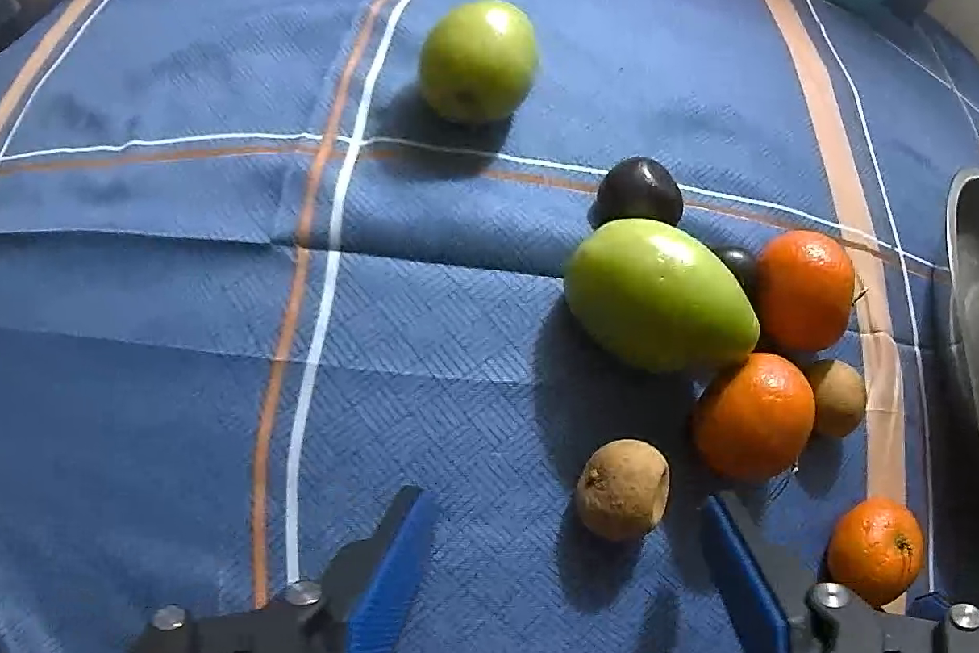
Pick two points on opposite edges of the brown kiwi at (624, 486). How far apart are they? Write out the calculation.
Actual size ≈ 2.7 cm
Edges: (604, 539), (643, 441)
Size in the image = sqrt((643 - 604)^2 + (539 - 441)^2) = 105 px
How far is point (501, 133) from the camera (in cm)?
15.5
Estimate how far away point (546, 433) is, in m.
0.134
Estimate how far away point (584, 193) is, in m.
0.155
